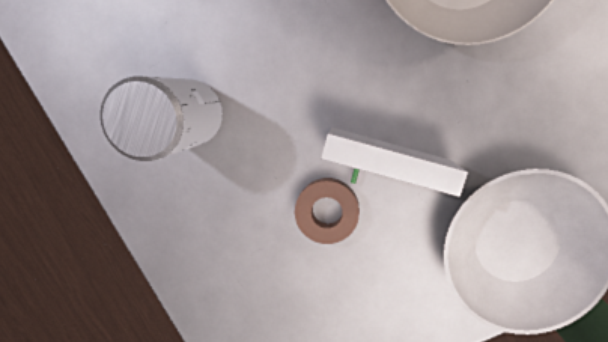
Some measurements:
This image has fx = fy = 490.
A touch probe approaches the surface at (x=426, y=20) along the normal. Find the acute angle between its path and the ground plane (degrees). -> 38
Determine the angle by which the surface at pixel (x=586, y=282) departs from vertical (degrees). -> 39
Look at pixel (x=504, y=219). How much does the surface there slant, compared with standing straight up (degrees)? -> 90
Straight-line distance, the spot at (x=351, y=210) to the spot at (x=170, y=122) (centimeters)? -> 19.7
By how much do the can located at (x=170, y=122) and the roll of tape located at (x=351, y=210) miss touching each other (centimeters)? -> 10.4
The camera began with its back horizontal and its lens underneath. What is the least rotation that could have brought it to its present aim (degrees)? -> 11
